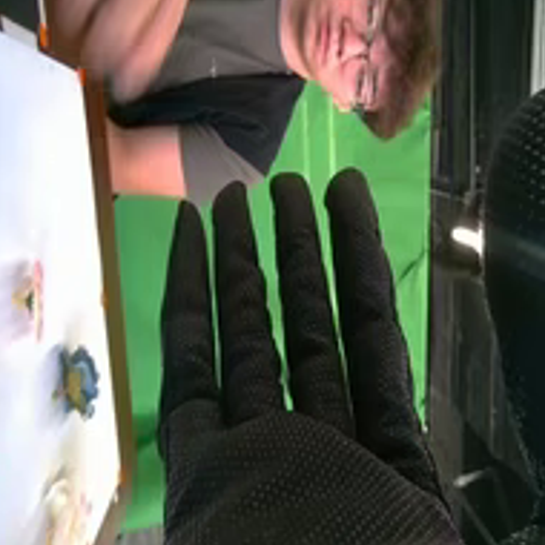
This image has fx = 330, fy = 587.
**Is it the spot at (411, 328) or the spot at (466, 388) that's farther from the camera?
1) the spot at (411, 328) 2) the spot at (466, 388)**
2

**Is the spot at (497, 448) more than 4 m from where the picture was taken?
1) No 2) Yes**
1

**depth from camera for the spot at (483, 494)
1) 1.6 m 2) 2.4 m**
2

